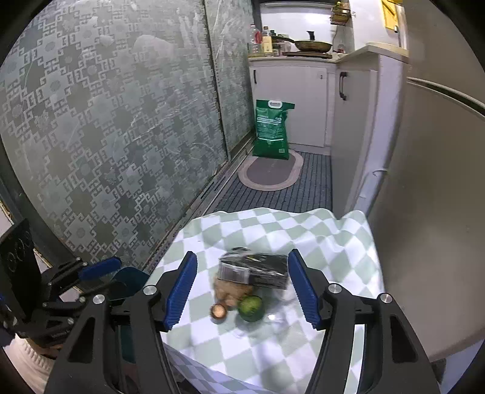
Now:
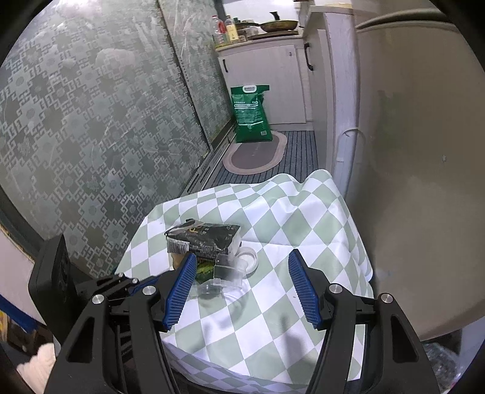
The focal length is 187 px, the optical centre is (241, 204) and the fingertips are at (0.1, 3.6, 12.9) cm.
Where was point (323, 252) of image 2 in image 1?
[362, 290]
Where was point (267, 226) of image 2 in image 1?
[314, 261]
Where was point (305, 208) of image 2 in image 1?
[349, 250]
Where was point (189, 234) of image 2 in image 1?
[246, 261]
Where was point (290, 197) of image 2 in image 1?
[334, 236]
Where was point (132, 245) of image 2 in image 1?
[165, 261]
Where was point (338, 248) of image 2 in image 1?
[374, 288]
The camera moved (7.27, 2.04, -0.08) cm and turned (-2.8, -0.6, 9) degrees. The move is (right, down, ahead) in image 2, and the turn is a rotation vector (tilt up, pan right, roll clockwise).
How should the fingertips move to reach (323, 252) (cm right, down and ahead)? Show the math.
Match in image 1: (362, 290)
Lens distortion: too large to triangulate
Depth ≈ 16.8 cm
Right of the camera ≈ 8.1 cm
Down from the camera ≈ 4.7 cm
From the fingertips = (right, down, depth) - fingertips = (8.1, 4.7, 16.8) - (0.1, 3.6, 12.9) = (8.0, 1.1, 3.9) cm
Would the fingertips close on that exact spot? no
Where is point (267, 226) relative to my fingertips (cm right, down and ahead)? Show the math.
Match in image 1: (314, 261)
Lens distortion: too large to triangulate
Depth ≈ 21.3 cm
Right of the camera = (x - centre x) · depth / focal length = (267 - 241) · 21.3 / 187 = 3.0 cm
Down from the camera = (y - centre y) · depth / focal length = (226 - 204) · 21.3 / 187 = 2.5 cm
From the fingertips = (right, down, depth) - fingertips = (3.0, 2.5, 21.3) - (0.1, 3.6, 12.9) = (2.9, -1.1, 8.4) cm
Would the fingertips close on that exact spot? no
